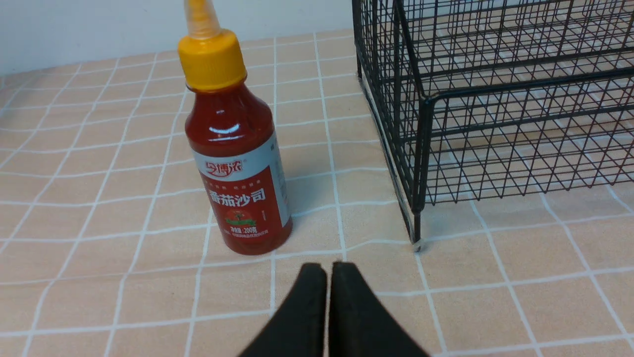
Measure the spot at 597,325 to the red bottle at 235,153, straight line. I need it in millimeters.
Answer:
220 millimeters
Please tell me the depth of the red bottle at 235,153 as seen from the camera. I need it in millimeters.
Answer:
248 millimeters
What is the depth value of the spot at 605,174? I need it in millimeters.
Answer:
334 millimeters
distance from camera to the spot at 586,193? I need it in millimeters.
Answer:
323 millimeters
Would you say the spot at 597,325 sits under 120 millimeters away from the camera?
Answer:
no
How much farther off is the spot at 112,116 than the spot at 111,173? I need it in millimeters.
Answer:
69 millimeters
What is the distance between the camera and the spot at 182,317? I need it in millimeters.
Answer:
274 millimeters
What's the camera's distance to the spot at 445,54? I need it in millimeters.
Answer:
483 millimeters
